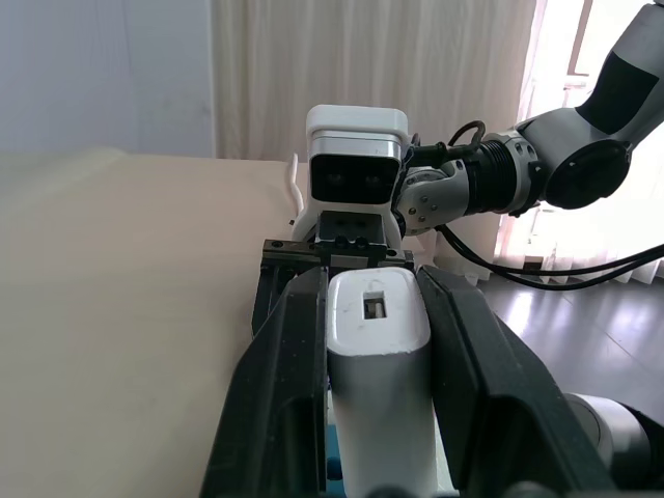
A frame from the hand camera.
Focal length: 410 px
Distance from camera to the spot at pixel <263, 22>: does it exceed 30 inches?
yes
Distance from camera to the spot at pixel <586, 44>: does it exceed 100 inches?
no
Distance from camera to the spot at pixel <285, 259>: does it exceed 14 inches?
no
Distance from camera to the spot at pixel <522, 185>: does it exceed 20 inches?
no
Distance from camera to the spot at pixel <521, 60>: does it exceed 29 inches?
yes
